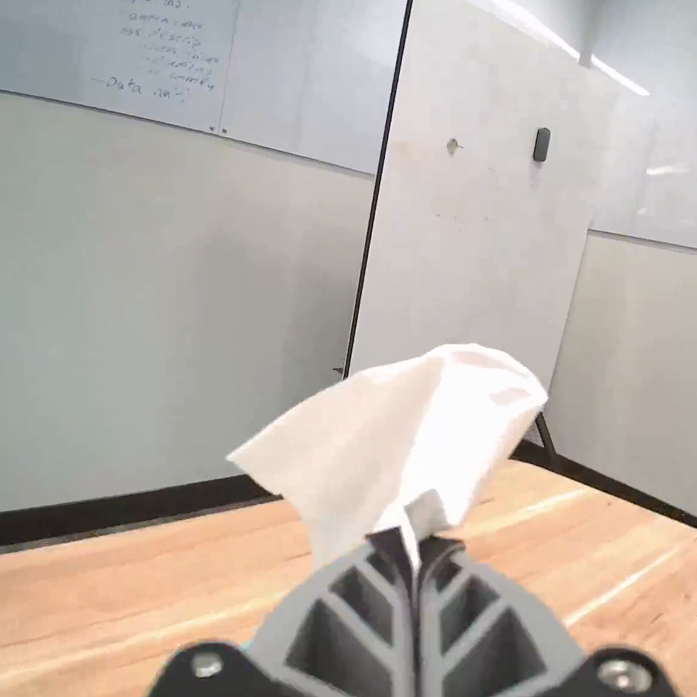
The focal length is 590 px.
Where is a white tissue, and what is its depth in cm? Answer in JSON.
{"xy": [400, 444], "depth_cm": 13.9}
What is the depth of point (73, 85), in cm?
140.0
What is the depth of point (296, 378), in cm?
217.5
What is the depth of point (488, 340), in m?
2.430
